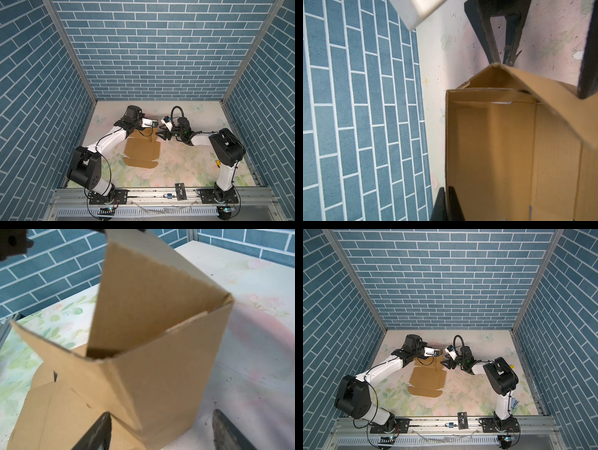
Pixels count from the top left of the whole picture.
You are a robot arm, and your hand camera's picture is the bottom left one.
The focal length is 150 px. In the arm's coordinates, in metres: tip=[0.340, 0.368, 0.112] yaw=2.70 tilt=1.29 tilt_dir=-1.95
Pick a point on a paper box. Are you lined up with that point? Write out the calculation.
Paper box: pixel (150, 293)
Spot straight below the gripper: (157, 418)
Error right in the picture ~ 0.015 m, after correcting for the viewing angle (in raw pixels, the point is left of the landing spot)
Error up in the picture ~ 0.008 m
Picture right, in the arm's axes = (cos(yaw), sin(yaw)) = (cos(2.70), sin(2.70)) = (-0.904, 0.427)
Picture up, in the arm's axes = (-sin(yaw), cos(yaw)) = (-0.427, -0.904)
Move = error right * picture right + error up * picture up = 0.015 * (-0.904, 0.427) + 0.008 * (-0.427, -0.904) = (-0.017, -0.001) m
Goal = tip + move = (0.340, 0.368) + (-0.017, -0.001) = (0.323, 0.367) m
Distance to move = sqrt((-0.017)**2 + (-0.001)**2) = 0.017 m
Lined up (within 0.02 m)? 0.017 < 0.02, so yes
